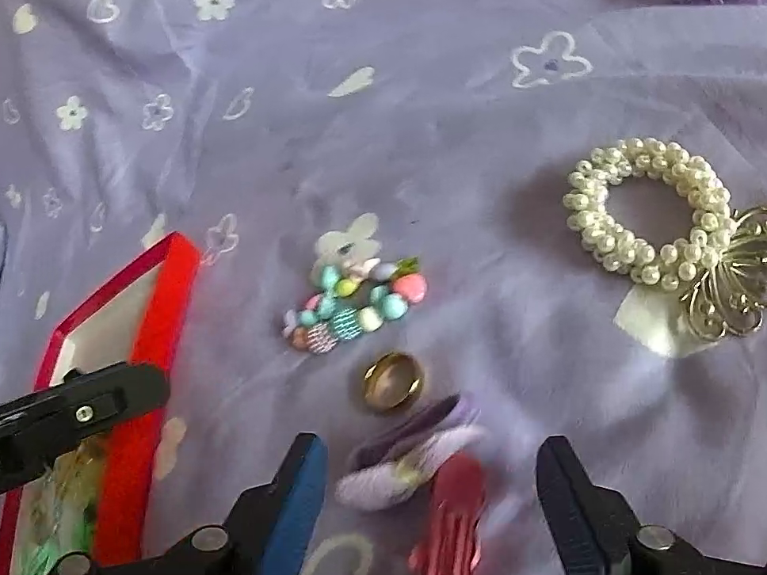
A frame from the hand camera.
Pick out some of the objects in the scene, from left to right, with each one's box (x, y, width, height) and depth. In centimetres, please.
1. colorful bead bracelet: [285, 257, 142, 97]; 20.5 cm
2. purple fabric bow: [335, 394, 150, 117]; 13.5 cm
3. gold ring: [362, 352, 62, 61]; 17.5 cm
4. white pearl bracelet: [563, 138, 172, 154]; 14.0 cm

